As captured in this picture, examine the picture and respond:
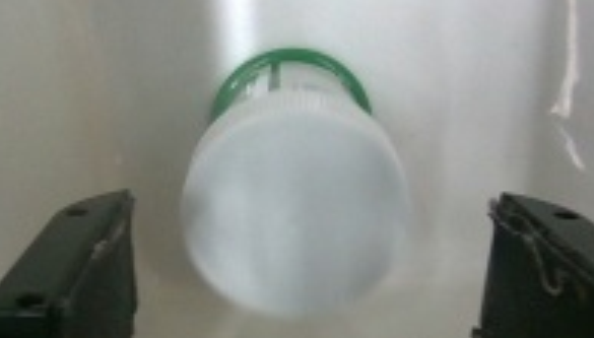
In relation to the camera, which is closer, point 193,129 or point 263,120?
point 263,120

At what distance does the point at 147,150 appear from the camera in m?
0.173

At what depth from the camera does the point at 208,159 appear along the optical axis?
11.6 cm

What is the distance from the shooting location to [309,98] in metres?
0.118

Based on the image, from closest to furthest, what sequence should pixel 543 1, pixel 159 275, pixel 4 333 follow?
pixel 4 333 → pixel 543 1 → pixel 159 275

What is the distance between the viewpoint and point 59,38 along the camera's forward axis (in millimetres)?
161

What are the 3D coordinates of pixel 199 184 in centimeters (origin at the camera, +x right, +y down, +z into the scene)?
(-1.7, 0.3, 11.7)

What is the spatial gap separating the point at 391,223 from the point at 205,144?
0.119ft

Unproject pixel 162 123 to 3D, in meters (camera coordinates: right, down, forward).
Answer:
(-0.035, -0.012, 0.170)

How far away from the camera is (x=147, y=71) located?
0.543ft

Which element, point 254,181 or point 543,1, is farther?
point 543,1

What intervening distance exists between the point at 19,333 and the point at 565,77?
5.67 inches

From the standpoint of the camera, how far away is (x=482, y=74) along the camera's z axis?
0.552ft

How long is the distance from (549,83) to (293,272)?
0.289ft

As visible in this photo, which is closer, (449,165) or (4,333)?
(4,333)

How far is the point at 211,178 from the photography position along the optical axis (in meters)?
0.116

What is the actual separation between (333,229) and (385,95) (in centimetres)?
6.0

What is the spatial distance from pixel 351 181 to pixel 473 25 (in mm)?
67

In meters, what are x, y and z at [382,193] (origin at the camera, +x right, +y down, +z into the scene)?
(0.015, 0.004, 0.118)

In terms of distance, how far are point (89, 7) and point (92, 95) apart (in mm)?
22

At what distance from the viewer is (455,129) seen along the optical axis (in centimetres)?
17.3

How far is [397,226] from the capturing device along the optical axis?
120 mm

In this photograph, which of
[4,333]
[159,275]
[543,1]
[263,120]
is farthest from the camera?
[159,275]
